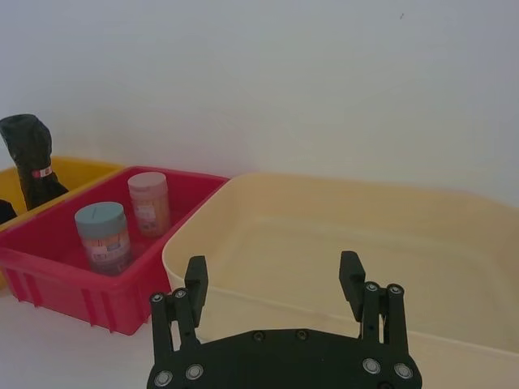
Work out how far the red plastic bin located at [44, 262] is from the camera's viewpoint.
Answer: It's 11.4 inches away.
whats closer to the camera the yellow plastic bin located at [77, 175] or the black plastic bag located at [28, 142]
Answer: It looks like the black plastic bag is nearer.
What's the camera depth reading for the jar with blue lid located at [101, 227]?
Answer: Looks like 13.0 inches.
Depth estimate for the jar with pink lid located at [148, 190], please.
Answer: 16.3 inches.
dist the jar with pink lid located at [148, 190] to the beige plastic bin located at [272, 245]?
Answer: About 7.0 inches apart.
